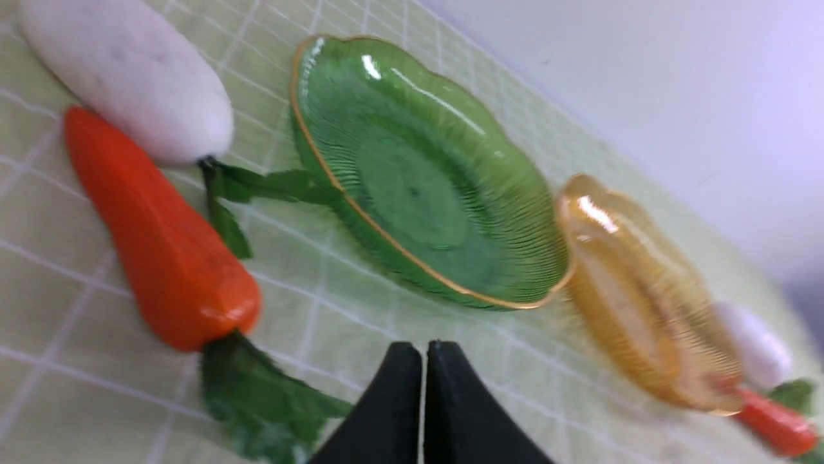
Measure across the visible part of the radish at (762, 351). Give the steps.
Real size ≈ 9.7 cm
Opposite edges: (741, 305), (778, 385)
Size in the image = √((778 − 741)² + (385 − 305)²) = 88 px
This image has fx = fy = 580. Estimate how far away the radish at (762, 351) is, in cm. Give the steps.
Depth = focal length × real size / size in the image = 580 × 9.7 / 88 = 63.9 cm
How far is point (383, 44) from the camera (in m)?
0.449
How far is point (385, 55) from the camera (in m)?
0.450
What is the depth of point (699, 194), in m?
0.929
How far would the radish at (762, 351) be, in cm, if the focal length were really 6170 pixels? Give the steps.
Depth = focal length × real size / size in the image = 6170 × 9.7 / 88 = 680.1 cm
